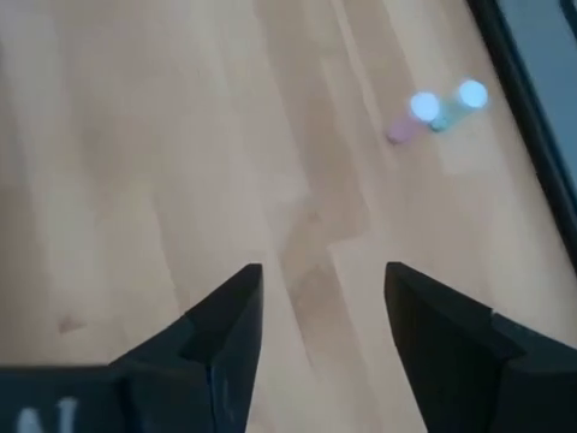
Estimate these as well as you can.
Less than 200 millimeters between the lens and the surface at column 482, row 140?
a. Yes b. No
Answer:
b
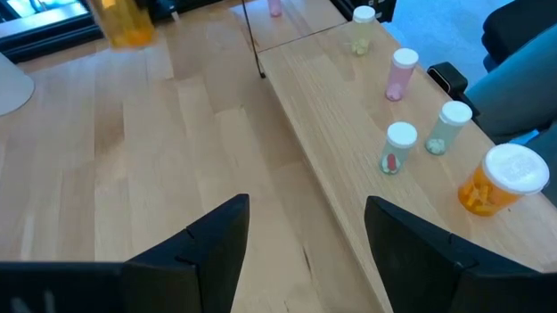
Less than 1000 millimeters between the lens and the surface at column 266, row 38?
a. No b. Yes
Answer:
b
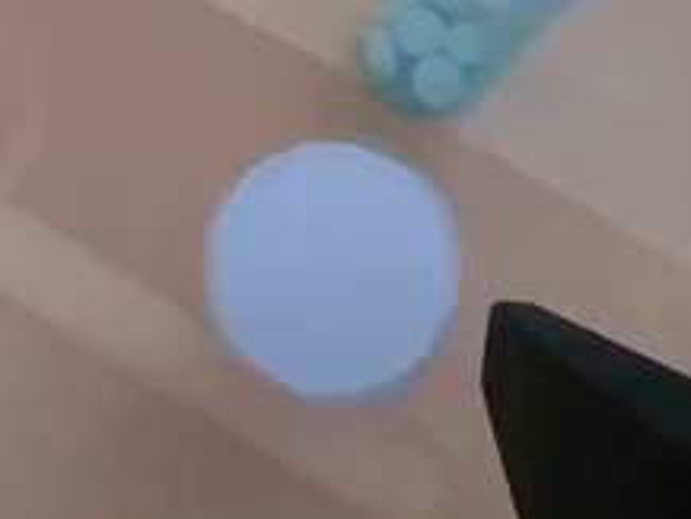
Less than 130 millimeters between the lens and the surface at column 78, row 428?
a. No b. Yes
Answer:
a
